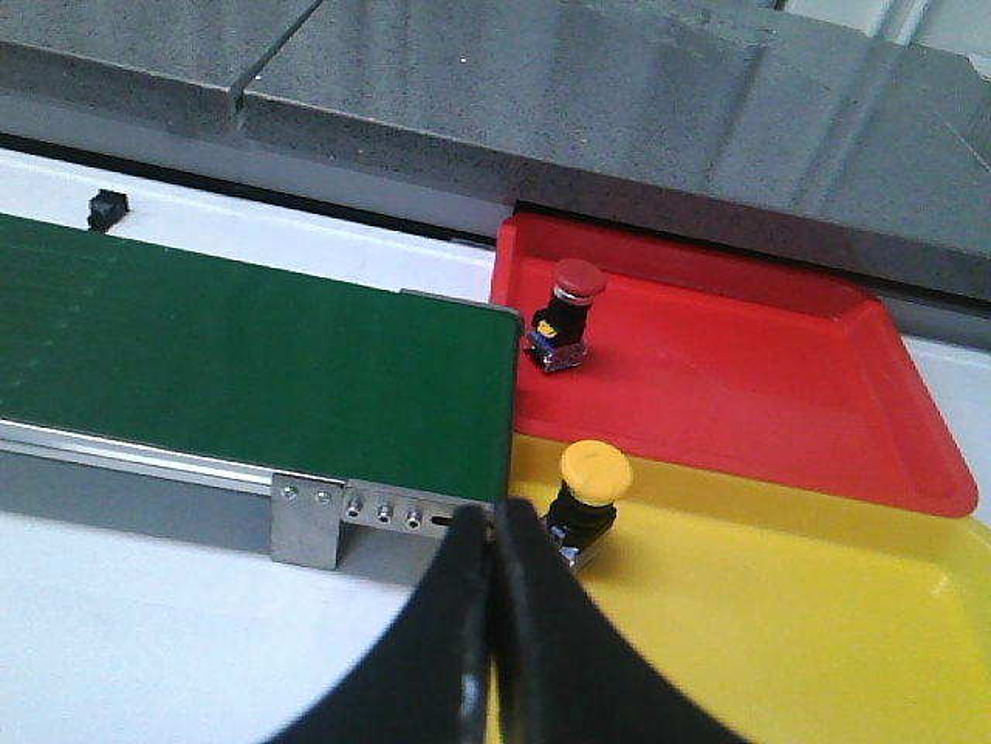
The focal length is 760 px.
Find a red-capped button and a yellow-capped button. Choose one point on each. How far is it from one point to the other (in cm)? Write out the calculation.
Red-capped button: pixel (579, 278), depth ~ 50.3 cm
Yellow-capped button: pixel (596, 471), depth ~ 38.1 cm
Difference across the image ~ 10.9 cm
Depth difference = 50.3 - 38.1 = 12.2 cm
Straight-line distance = sqrt(difference across the image**2 + depth difference**2) = sqrt(10.9**2 + 12.2**2) = 16.4 cm
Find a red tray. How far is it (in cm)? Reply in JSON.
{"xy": [734, 365], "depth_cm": 58.6}
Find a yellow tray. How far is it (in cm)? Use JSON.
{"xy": [813, 616], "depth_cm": 42.8}
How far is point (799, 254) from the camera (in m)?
0.61
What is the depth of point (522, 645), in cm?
7.8
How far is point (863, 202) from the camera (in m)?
0.63
